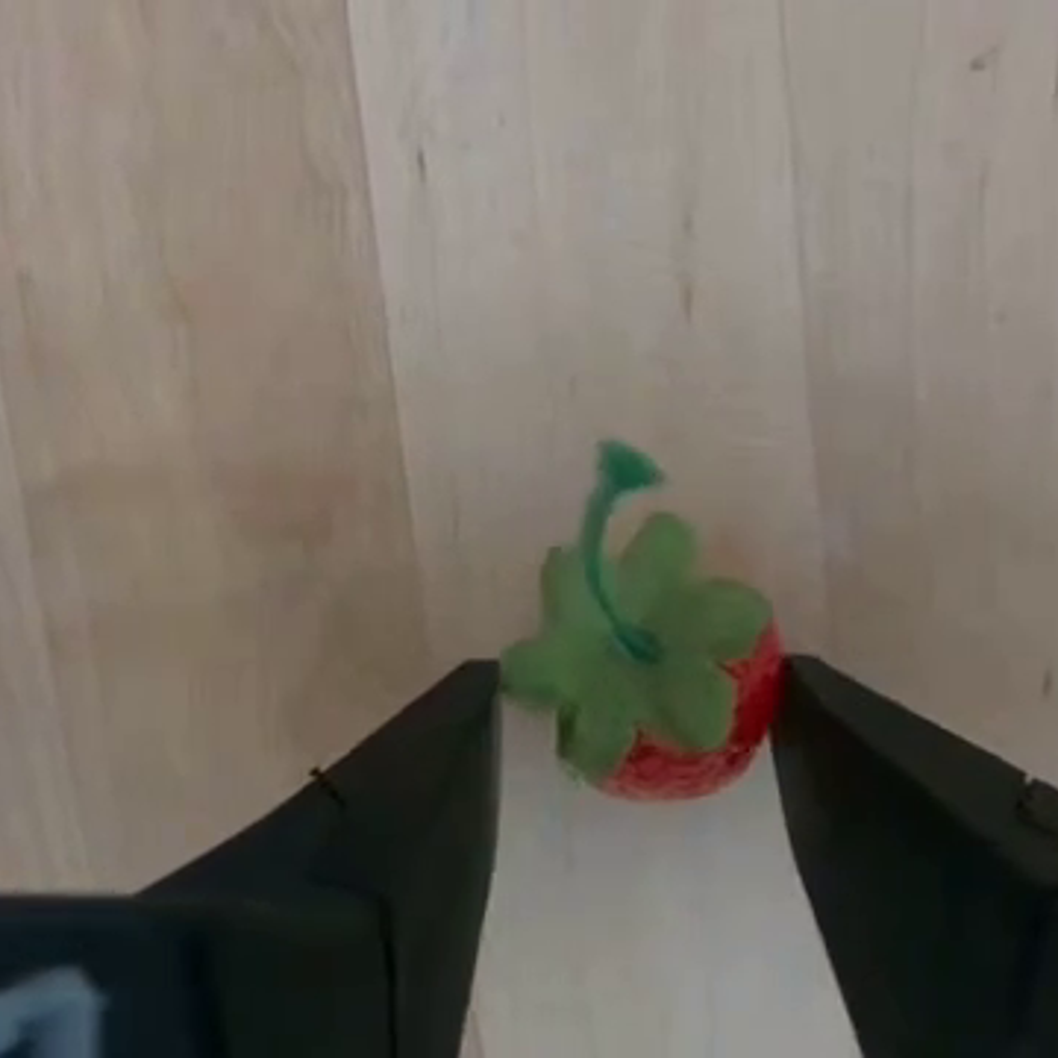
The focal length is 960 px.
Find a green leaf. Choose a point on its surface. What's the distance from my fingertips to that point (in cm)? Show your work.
Where the fingertips would meet: pixel (634, 695), depth ≈ 10.9 cm
Green leaf: pixel (709, 618), depth ≈ 10.5 cm
Forward = object depth - fingertip depth = 10.5 - 10.9 = -0.4 cm
Right of the fingertips ≈ 0.8 cm
Down from the fingertips ≈ -0.9 cm
Total distance = sqrt(forward^2 + right^2 + down^2) = sqrt((-0.4)^2 + 0.8^2 + (-0.9)^2) = 1.3 cm
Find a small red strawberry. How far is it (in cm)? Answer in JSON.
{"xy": [650, 662], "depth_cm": 10.5}
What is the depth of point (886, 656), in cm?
11.2
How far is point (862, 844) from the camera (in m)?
0.08
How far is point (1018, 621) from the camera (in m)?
0.11
